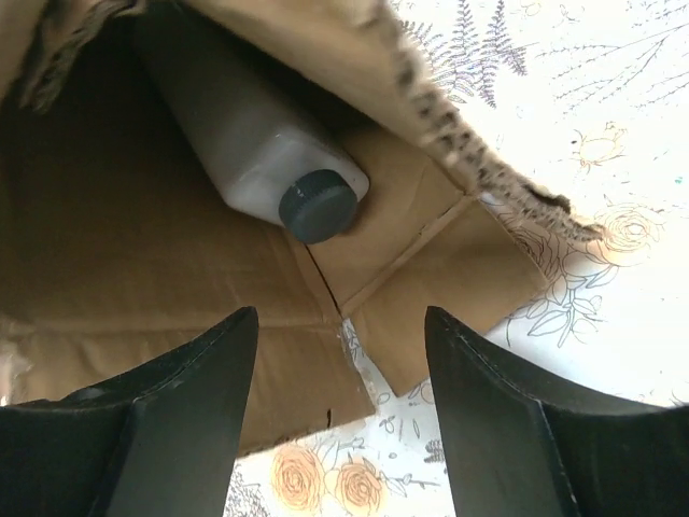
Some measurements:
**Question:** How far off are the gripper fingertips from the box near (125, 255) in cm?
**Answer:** 8.7 centimeters from the fingertips.

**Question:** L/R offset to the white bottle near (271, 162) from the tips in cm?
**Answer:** It comes to 3.0 centimeters to the left.

